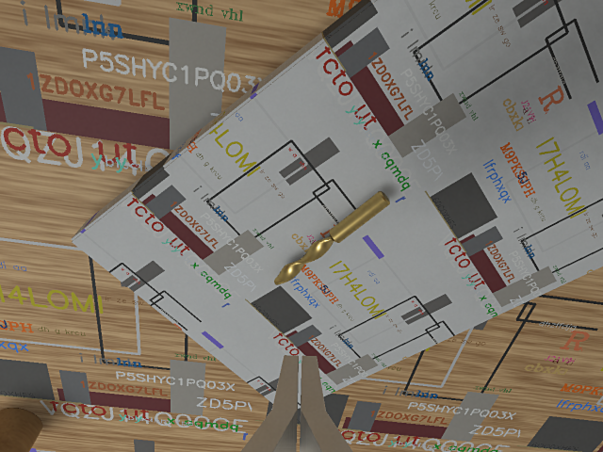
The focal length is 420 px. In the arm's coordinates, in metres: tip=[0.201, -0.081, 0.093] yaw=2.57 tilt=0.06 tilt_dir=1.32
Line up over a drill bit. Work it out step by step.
Drill bit: pixel (335, 235)
Spot straight below the gripper: (300, 238)
Gap right in the picture ≈ 0.015 m
Gap up in the picture ≈ 0.006 m
Picture right, in the arm's axes = (cos(yaw), sin(yaw)) = (cos(2.57), sin(2.57)) = (-0.841, 0.541)
Picture up, in the arm's axes = (-sin(yaw), cos(yaw)) = (-0.541, -0.841)
Move = gap right * picture right + gap up * picture up = 0.015 * (-0.841, 0.541) + 0.006 * (-0.541, -0.841) = (-0.016, 0.003) m
New position = tip + move = (0.201, -0.081) + (-0.016, 0.003) = (0.185, -0.078) m
Distance to move = sqrt((-0.016)^2 + 0.003^2) = 0.016 m
Lined up before moving (within 0.02 m)? 0.016 < 0.02, so yes
